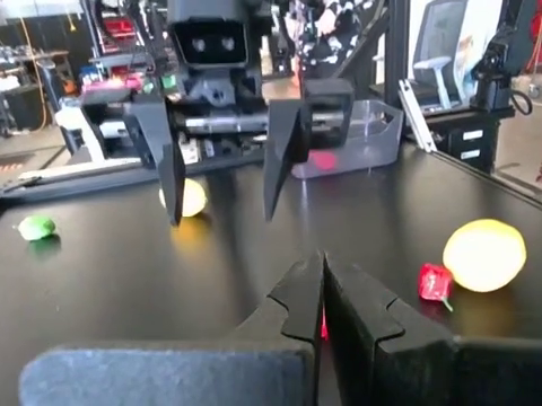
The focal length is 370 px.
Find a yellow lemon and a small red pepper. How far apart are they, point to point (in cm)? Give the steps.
Yellow lemon: at (486, 253), depth ≈ 29.8 cm
Small red pepper: at (436, 275), depth ≈ 30.5 cm
Gap in the image plane ≈ 4.3 cm
Depth gap = 30.5 − 29.8 = 0.7 cm
Total distance = √(gap in the image plane² + depth gap²) = √(4.3² + 0.7²) = 4.4 cm
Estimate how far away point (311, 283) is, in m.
0.081
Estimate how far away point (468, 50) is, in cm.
227.9
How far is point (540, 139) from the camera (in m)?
2.919
